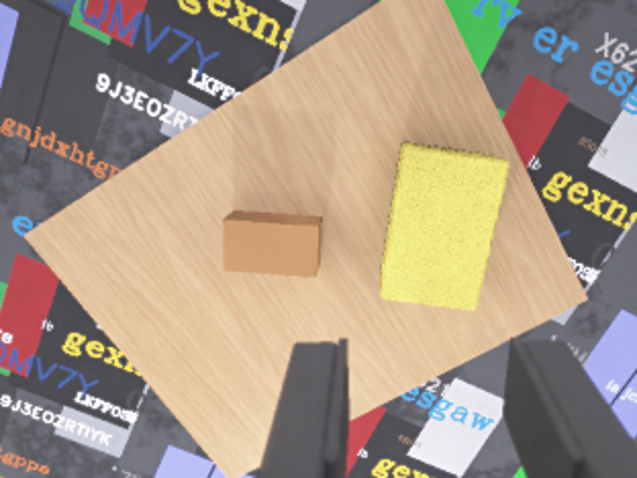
Q1. Depth comparison between the block at [272, 244] and the point at [58, 287]: which is farther?
A1. The point at [58, 287].

Q2. Depth comparison between the point at [548, 301] and the point at [25, 403]: which is farther?
A2. The point at [25, 403].

Q3. Depth comparison between the point at [439, 90] and the point at [31, 280]: which is farther?
A3. The point at [31, 280].

Q4. Depth comparison between the point at [499, 297] and the sponge at [442, 225]: which is farther?
A4. The point at [499, 297].

